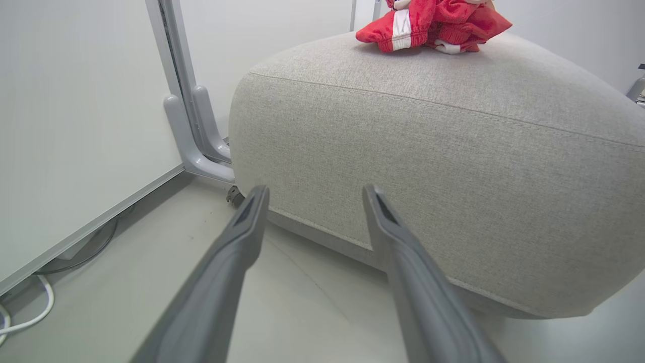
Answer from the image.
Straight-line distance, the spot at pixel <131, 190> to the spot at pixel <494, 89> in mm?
643 millimetres
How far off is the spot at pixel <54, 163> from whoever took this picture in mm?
372 millimetres
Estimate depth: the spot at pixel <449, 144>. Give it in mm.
253 millimetres
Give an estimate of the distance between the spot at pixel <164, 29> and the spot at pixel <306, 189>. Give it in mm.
442 millimetres
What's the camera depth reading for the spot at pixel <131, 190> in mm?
504 millimetres
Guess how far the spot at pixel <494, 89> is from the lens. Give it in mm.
255 millimetres
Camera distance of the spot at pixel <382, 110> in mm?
277 millimetres
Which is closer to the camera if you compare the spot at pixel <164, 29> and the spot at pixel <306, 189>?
the spot at pixel <306, 189>
